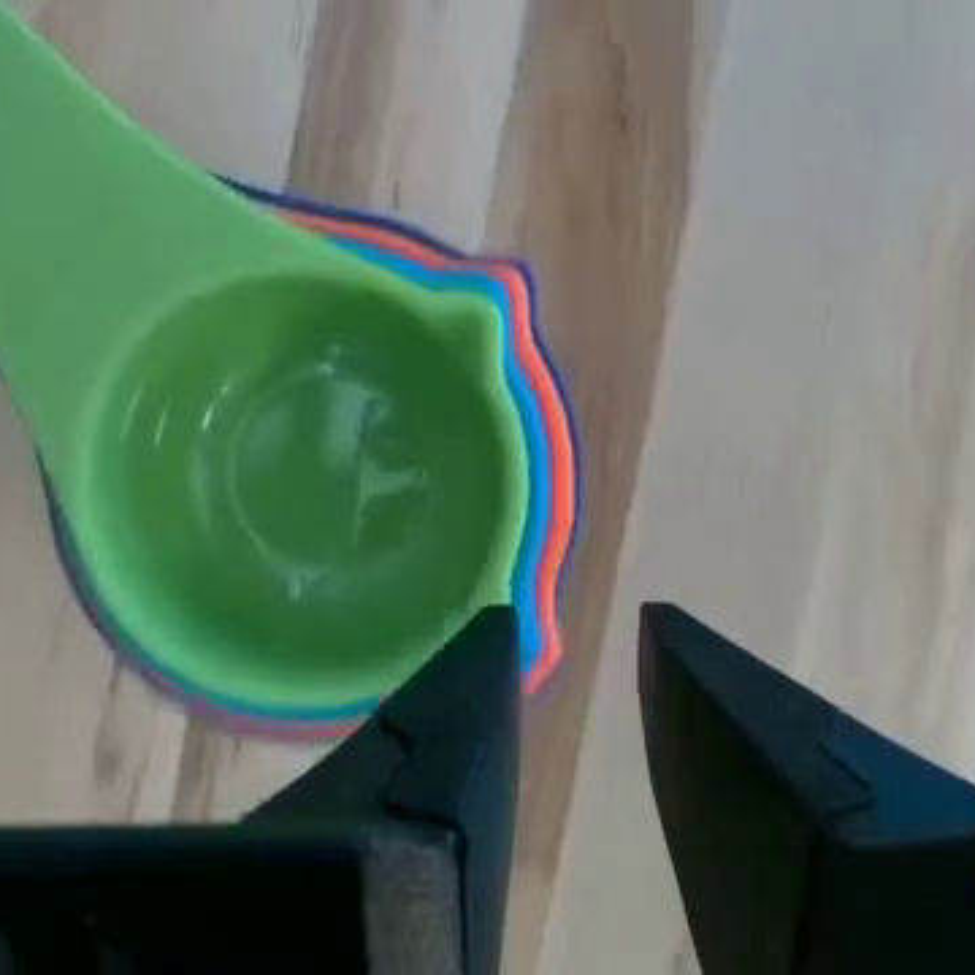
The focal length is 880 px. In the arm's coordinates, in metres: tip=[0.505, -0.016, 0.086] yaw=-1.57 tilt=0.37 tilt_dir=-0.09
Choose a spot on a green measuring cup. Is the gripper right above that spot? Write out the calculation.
Green measuring cup: pixel (261, 394)
Where the gripper would land: (536, 574)
Offset right in the image ≈ -0.048 m
Offset up in the image ≈ 0.033 m
Image right, in the arm's axes = (cos(yaw), sin(yaw)) = (cos(-1.57), sin(-1.57)) = (0.001, -1.000)
Image up, in the arm's axes = (-sin(yaw), cos(yaw)) = (1.000, 0.001)
Move = offset right × image right + offset up × image up = -0.048 × (0.001, -1.000) + 0.033 × (1.000, 0.001) = (0.033, 0.048) m
Target = tip + move = (0.505, -0.016) + (0.033, 0.048) = (0.538, 0.032) m
Length of the move = √(0.033² + 0.048²) = 0.058 m
Lined up (within 0.02 m)? 0.058 ≥ 0.02, so no
